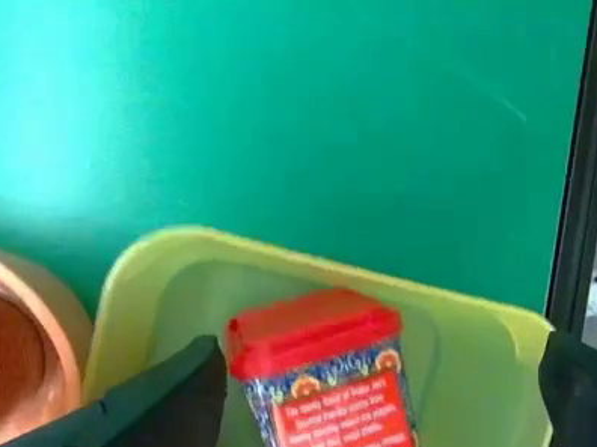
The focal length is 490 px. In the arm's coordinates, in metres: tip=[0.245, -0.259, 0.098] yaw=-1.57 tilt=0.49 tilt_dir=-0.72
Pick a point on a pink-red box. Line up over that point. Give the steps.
Pink-red box: pixel (330, 414)
Where the gripper would land: (353, 350)
Gap right in the image: about -0.005 m
Gap up in the image: about -0.017 m
Image right, in the arm's axes = (cos(yaw), sin(yaw)) = (cos(-1.57), sin(-1.57)) = (0.001, -1.000)
Image up, in the arm's axes = (-sin(yaw), cos(yaw)) = (1.000, 0.001)
Move = gap right * image right + gap up * image up = -0.005 * (0.001, -1.000) + (-0.017) * (1.000, 0.001) = (-0.017, 0.005) m
Target = tip + move = (0.245, -0.259) + (-0.017, 0.005) = (0.228, -0.254) m
Length of the move = sqrt((-0.017)^2 + 0.005^2) = 0.018 m
Lined up to begin with (within 0.02 m)? 0.018 < 0.02, so yes
